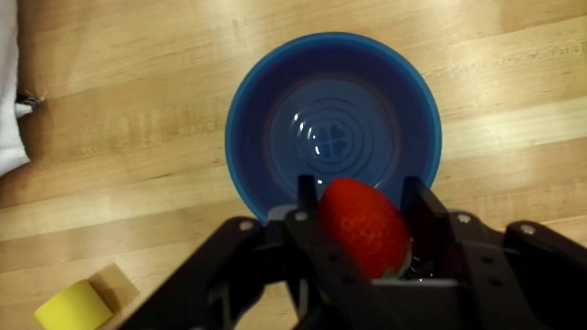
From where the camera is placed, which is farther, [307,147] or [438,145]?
[307,147]

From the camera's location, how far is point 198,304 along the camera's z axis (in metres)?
0.084

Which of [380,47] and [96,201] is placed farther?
[96,201]

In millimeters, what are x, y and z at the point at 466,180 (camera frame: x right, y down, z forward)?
(121, 11, 246)

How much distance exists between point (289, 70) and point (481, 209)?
0.535 ft

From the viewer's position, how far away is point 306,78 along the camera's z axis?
0.230 m

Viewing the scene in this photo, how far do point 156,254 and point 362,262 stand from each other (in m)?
0.197

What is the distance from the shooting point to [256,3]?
0.848 ft

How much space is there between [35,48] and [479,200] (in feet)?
1.164

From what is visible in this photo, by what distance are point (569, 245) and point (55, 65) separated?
338 mm

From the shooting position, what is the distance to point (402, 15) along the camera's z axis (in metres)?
0.246

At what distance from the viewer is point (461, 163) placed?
0.246 meters

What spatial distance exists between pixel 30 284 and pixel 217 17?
26.3cm

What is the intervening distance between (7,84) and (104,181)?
0.097 metres

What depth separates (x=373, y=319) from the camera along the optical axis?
0.235ft

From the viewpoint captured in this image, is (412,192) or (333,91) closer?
(412,192)

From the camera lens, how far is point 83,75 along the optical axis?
0.913ft

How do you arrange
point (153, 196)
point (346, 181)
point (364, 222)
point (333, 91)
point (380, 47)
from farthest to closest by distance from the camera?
point (153, 196) → point (333, 91) → point (380, 47) → point (346, 181) → point (364, 222)

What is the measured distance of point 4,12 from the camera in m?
0.255

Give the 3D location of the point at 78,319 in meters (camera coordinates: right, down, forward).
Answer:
(-0.153, 0.110, 0.255)

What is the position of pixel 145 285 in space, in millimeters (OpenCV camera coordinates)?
(-116, 95, 281)

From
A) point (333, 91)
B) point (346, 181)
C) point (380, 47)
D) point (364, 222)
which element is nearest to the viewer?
point (364, 222)

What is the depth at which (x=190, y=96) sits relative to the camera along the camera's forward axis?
0.269 meters
